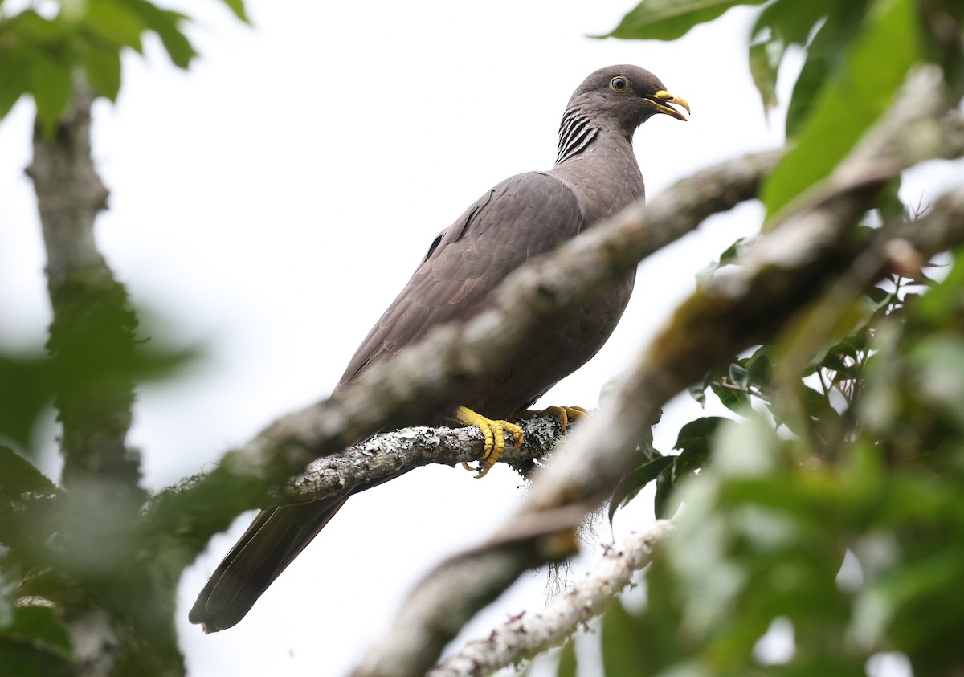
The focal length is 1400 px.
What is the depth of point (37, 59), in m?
0.795
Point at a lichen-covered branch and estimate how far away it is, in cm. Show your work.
Position in the image: (459, 348)
Endpoints: (160, 527), (777, 150)
Span in pixels = sqrt((777 - 160)**2 + (527 - 150)**2) = 723 px
Actual span ~ 34.0 cm
Distance = focal length * actual span / span in pixels = 1400 * 34.0 / 723 = 65.8 cm
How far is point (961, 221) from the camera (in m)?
0.602
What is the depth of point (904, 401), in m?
0.592
